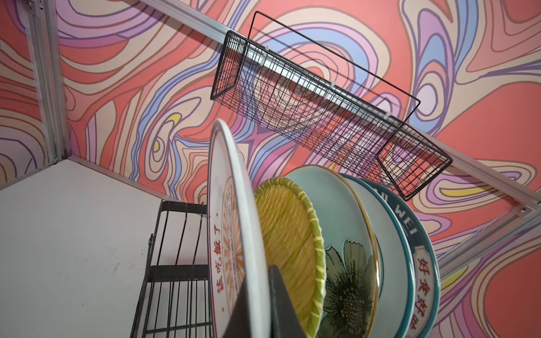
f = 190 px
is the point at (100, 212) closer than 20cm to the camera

No.

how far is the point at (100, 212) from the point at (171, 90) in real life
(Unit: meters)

The distance is about 0.335m.

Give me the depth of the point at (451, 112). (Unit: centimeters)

42.2cm or so.

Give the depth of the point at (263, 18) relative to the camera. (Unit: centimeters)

Estimated at 39.1cm.

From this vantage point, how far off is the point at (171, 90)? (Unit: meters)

Roughly 0.475m.

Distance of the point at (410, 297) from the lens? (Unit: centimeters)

I'd say 15.7cm.

